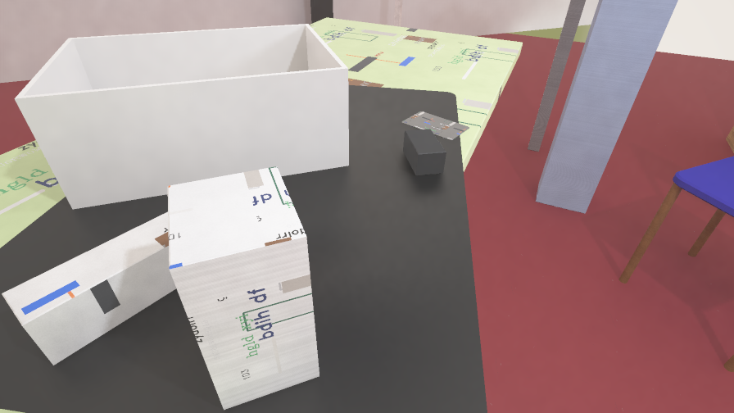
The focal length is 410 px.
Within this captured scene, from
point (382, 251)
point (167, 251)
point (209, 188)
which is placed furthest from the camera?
point (382, 251)

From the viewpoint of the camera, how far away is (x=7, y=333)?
0.988 feet

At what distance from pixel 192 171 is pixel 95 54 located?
0.232 m

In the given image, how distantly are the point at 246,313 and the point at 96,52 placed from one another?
1.571 feet

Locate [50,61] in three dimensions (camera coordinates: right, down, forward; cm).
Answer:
(-33.4, -15.3, 42.8)

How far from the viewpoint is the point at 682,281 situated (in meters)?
1.508

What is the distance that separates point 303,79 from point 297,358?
0.925 feet

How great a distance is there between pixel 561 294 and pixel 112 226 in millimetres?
1440

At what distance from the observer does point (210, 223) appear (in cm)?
20.7

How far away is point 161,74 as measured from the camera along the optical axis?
1.811 feet

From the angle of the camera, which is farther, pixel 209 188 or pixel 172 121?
pixel 172 121

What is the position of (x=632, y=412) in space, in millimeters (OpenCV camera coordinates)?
(730, 566, 1113)

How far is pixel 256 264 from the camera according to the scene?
200 millimetres

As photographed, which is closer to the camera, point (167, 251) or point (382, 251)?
point (167, 251)

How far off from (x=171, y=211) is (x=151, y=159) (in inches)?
9.48

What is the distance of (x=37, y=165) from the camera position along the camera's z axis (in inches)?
19.22

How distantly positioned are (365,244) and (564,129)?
1551 millimetres

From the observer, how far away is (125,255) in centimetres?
30.5

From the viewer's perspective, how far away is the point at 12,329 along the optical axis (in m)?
0.305

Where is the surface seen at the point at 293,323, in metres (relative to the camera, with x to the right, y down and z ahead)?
(-0.043, 0.068, 0.236)

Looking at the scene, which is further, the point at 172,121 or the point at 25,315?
the point at 172,121

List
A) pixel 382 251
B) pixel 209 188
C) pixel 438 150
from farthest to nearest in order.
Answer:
pixel 438 150, pixel 382 251, pixel 209 188

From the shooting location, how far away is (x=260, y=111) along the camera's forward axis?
42.6 centimetres
